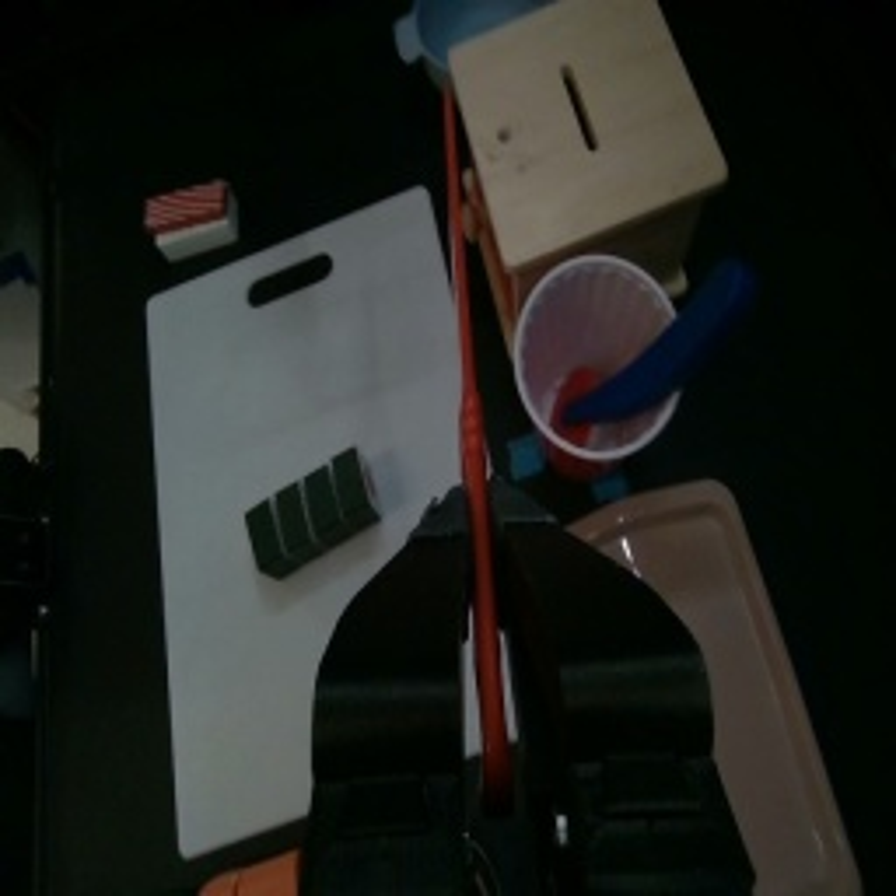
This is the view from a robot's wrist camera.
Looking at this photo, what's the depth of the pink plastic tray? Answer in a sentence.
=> It's roughly 0.396 m from the lens.
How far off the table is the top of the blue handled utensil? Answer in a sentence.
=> Its top is 0.157 m up.
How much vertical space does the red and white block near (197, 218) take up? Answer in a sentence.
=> I'd say 0.032 m.
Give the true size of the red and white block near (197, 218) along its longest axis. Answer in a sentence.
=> It's about 0.076 m long.
